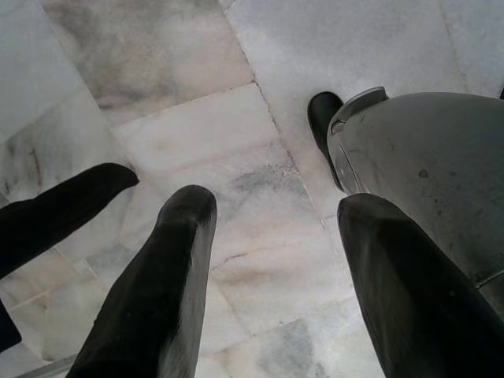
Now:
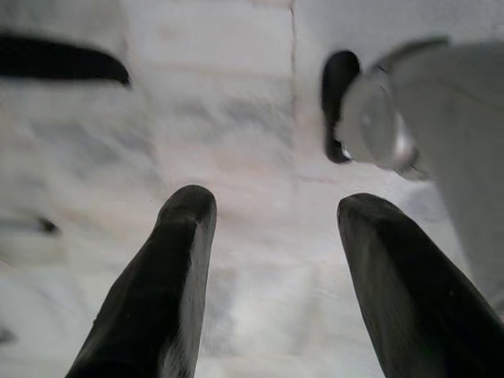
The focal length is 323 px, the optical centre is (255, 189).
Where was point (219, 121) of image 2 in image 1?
[233, 197]
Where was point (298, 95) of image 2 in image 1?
[292, 149]
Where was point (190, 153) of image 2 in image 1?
[220, 233]
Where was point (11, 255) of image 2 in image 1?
hidden
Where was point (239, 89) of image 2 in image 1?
[239, 164]
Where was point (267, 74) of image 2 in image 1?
[257, 142]
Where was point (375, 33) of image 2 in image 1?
[337, 69]
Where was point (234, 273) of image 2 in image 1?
[302, 322]
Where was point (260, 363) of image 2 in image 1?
out of view
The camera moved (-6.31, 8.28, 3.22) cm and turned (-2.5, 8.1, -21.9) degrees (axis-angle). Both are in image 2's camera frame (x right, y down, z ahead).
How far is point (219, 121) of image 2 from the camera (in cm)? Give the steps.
In image 1: (233, 197)
Lens distortion: small
Without the rotation = (233, 197) rotated by (2.5, -8.1, 21.9) degrees = (189, 166)
Disparity in y = 166 − 121 = 45 px
Pixels from centre = 166 − 189 = -23 px
Depth = (focal length × move down − pixels from centre × move ahead) / disparity = (323 × 8.28 − (-23) × 3.22) / 45 = (2674.44 − (-74.06)) / 45 = 2748.5 / 45 = 61.1 cm
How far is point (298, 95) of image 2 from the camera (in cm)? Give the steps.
In image 1: (292, 149)
Lens distortion: small
Without the rotation = (292, 149) rotated by (2.5, -8.1, 21.9) degrees = (262, 143)
Disparity in y = 143 − 95 = 48 px
Pixels from centre = 143 − 189 = -46 px
Depth = (focal length × move down − pixels from centre × move ahead) / disparity = (323 × 8.28 − (-46) × 3.22) / 48 = (2674.44 − (-148.12)) / 48 = 2822.56 / 48 = 58.8 cm
